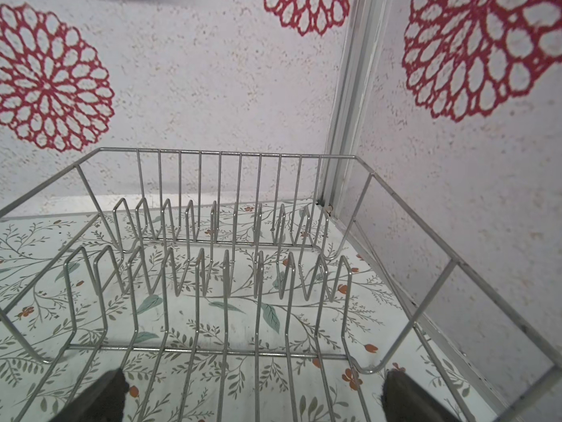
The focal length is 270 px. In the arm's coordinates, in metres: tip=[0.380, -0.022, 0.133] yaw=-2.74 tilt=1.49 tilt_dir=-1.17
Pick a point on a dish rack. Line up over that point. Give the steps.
Dish rack: at (242, 272)
Spot straight below the gripper: below the image
Offset right in the image ≈ -0.012 m
Offset up in the image ≈ 0.206 m
Image right, in the arm's axes = (cos(yaw), sin(yaw)) = (cos(-2.74), sin(-2.74)) = (-0.920, -0.391)
Image up, in the arm's axes = (-sin(yaw), cos(yaw)) = (0.391, -0.920)
Move = offset right × image right + offset up × image up = -0.012 × (-0.920, -0.391) + 0.206 × (0.391, -0.920) = (0.092, -0.185) m
Goal = tip + move = (0.380, -0.022) + (0.092, -0.185) = (0.472, -0.207) m
Length of the move = √(0.092² + (-0.185)²) = 0.207 m
Lined up to begin with (within 0.02 m)? 0.207 ≥ 0.02, so no
